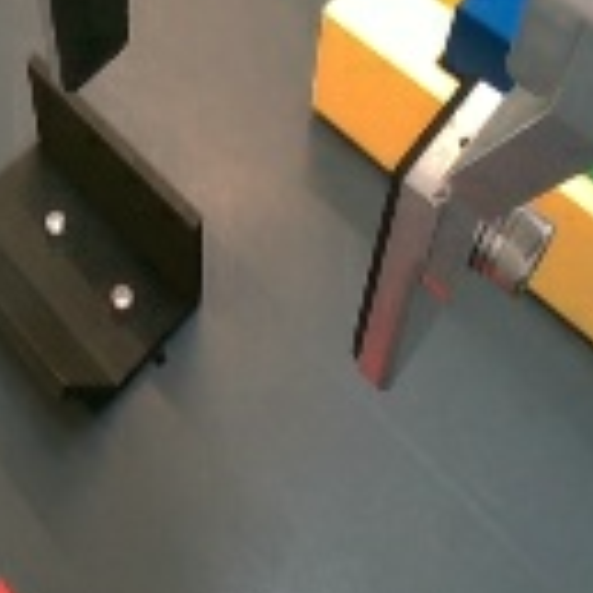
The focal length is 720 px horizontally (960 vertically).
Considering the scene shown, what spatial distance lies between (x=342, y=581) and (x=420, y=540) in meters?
0.038

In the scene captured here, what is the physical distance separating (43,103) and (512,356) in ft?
0.827

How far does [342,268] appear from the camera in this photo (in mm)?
378

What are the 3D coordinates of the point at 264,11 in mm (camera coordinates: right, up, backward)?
(-22, 136, -464)

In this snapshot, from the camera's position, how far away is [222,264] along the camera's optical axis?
0.369 meters

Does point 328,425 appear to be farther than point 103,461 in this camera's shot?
Yes

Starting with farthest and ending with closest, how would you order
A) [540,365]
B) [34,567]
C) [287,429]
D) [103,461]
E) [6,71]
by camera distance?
[6,71] > [540,365] > [287,429] > [103,461] > [34,567]

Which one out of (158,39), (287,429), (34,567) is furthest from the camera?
(158,39)

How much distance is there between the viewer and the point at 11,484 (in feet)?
0.983

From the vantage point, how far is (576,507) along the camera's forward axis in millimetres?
334

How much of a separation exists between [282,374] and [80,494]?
104 millimetres

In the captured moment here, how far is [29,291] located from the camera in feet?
1.090

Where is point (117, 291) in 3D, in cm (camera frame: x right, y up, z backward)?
(-8.6, 0.2, -33.7)

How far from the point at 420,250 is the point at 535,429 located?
0.816 feet

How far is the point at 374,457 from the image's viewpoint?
33.1 centimetres

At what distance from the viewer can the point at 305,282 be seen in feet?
1.218

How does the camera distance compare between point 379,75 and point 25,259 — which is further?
point 379,75

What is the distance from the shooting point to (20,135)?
1.289 ft

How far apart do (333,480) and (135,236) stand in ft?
0.427

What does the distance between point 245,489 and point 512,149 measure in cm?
22.9

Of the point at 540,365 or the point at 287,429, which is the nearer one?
the point at 287,429

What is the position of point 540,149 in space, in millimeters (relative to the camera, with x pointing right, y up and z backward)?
(32, 15, -103)

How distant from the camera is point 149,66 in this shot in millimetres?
430
